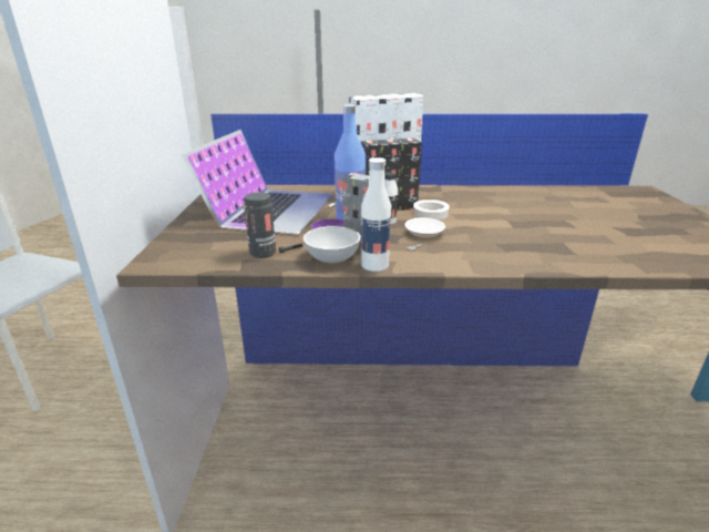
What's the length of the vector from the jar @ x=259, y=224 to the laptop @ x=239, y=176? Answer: Approximately 39 cm
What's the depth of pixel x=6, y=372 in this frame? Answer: Approximately 202 cm
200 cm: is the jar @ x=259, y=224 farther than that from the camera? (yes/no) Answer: No
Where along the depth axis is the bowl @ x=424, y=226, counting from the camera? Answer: Approximately 118 cm
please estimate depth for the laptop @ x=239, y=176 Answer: Approximately 131 cm
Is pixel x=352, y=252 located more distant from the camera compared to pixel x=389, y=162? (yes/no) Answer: No
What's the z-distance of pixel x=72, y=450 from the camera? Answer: Approximately 164 cm
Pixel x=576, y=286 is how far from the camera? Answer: Approximately 95 cm
